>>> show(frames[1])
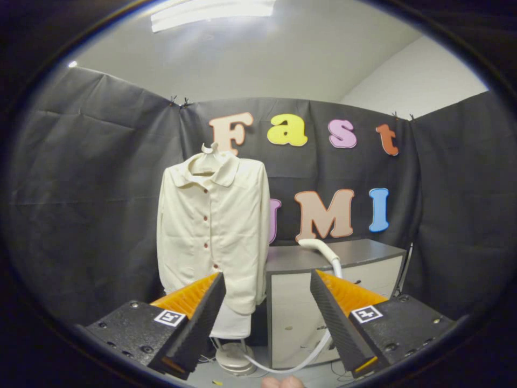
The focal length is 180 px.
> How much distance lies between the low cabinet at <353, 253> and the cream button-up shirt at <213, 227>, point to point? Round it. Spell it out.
Twenty inches.
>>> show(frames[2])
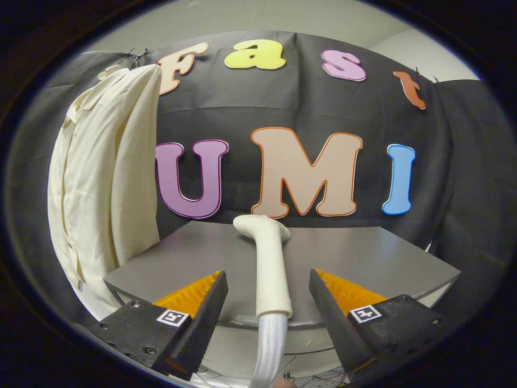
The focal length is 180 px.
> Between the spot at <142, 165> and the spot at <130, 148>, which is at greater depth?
The spot at <142, 165>.
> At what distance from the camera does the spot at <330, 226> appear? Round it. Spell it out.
Twenty-two inches.
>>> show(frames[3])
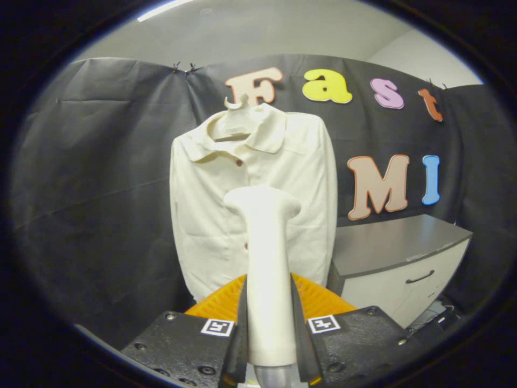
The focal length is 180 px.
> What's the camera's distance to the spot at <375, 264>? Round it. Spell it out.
Twelve inches.
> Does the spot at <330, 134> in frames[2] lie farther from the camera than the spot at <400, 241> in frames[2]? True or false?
True.
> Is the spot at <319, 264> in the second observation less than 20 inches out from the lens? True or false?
True.
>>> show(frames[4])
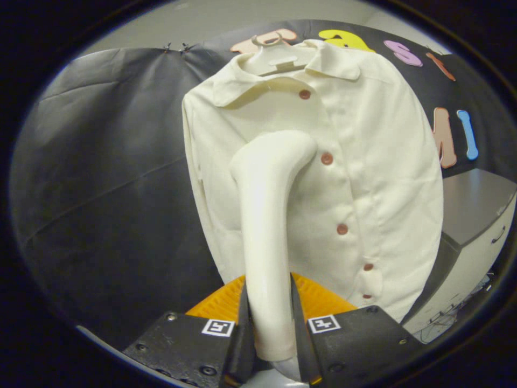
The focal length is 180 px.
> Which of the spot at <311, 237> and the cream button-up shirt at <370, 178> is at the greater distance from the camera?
The spot at <311, 237>.
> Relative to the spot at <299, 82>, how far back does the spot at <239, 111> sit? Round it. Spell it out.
Two inches.
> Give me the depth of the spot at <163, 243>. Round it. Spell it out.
Fourteen inches.
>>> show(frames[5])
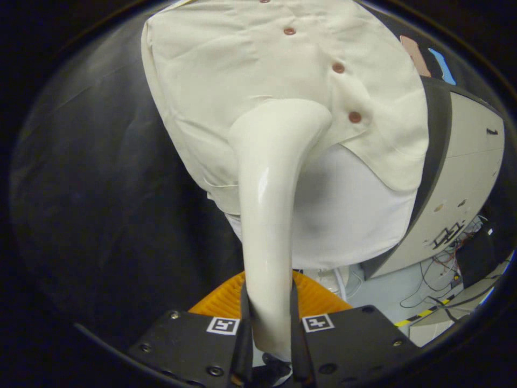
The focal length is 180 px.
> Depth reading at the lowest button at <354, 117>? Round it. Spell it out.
Six inches.
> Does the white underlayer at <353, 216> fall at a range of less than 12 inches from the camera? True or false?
True.
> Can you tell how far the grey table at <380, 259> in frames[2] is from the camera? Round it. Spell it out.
Nine inches.
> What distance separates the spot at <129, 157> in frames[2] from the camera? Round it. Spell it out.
Eight inches.
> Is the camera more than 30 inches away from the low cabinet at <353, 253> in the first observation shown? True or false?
False.
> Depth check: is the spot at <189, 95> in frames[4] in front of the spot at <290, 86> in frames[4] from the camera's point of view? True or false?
False.
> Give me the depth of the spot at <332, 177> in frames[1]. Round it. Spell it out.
Thirty-seven inches.
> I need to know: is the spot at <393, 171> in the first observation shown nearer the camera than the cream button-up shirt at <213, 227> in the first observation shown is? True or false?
False.
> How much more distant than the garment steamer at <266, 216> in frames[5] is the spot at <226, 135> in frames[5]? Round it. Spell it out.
Four inches.
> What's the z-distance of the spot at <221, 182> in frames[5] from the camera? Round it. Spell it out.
Ten inches.
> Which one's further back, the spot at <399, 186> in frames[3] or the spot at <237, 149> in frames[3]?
The spot at <399, 186> in frames[3].
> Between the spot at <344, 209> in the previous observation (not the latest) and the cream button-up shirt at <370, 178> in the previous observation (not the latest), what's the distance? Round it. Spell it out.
Two inches.
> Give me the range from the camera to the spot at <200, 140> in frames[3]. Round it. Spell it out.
Fifteen inches.
